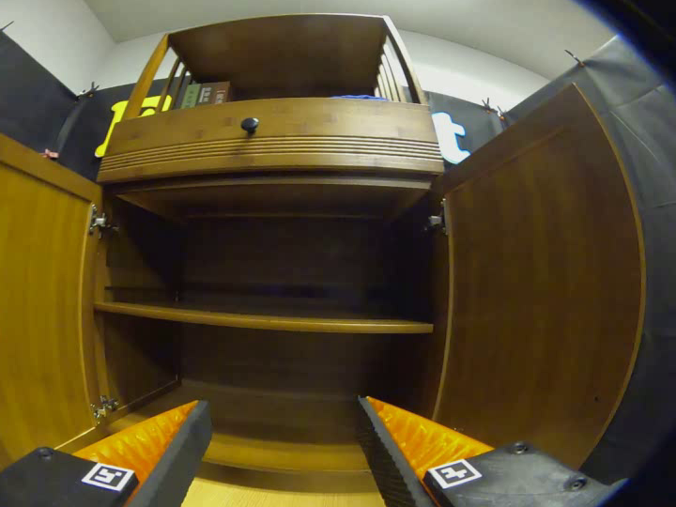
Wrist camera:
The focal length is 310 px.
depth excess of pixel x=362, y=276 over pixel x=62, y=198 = 48.8 cm
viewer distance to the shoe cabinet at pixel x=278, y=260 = 76.6 cm
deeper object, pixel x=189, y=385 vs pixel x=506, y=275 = pixel x=189, y=385
